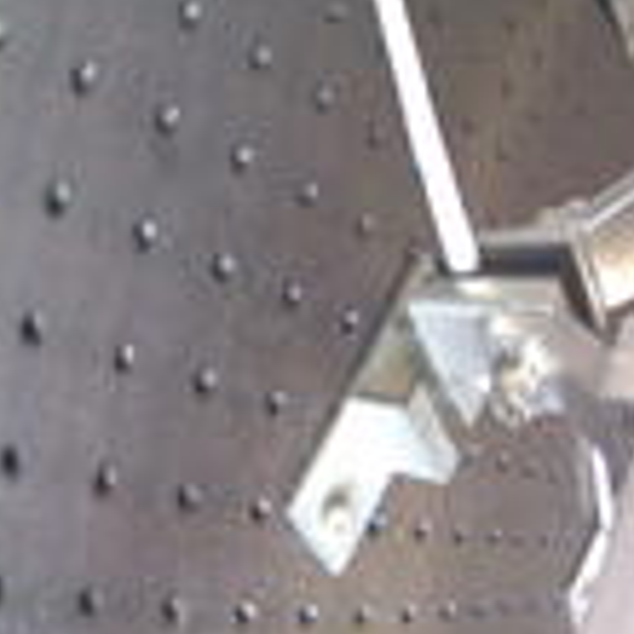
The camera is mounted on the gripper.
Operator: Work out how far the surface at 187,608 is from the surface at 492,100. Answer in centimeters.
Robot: A string stretched from the surface at 187,608 to the surface at 492,100 would measure 20 cm.
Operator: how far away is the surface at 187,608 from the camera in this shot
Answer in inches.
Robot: The surface at 187,608 lies at roughly 6 in from the camera.
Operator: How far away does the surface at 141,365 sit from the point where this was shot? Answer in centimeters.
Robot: The surface at 141,365 lies at roughly 15 cm from the camera.
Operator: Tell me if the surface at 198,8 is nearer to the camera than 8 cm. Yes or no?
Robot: no
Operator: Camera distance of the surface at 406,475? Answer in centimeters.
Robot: The surface at 406,475 sits 22 cm from the camera.
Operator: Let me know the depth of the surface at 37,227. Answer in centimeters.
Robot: The surface at 37,227 sits 14 cm from the camera.
